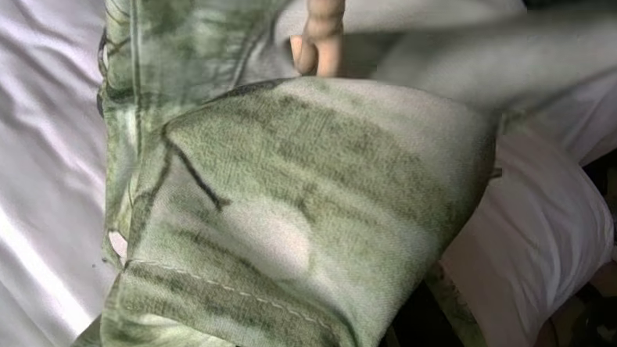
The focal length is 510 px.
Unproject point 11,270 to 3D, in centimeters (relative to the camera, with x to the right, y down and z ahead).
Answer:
(-19.4, 6.3, 31.0)

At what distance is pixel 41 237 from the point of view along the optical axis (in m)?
0.326

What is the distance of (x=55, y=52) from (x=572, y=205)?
52.5 centimetres

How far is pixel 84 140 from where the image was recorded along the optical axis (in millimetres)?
377

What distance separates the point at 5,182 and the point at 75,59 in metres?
0.127

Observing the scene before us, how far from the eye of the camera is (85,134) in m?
0.380

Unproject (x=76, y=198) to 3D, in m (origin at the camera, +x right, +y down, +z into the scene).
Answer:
(-0.166, 0.018, 0.348)

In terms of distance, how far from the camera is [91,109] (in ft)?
1.296

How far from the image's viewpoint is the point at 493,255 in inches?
18.52

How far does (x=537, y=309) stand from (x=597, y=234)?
0.462 ft

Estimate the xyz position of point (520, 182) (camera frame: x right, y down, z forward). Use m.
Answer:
(0.214, 0.010, 0.527)

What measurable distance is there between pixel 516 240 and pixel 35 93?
0.443m

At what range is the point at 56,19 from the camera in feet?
1.395

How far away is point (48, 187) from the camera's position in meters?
0.346

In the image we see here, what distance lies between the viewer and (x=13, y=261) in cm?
31.4

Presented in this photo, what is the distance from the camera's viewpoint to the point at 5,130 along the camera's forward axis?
0.356 metres

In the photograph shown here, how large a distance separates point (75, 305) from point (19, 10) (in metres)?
0.260
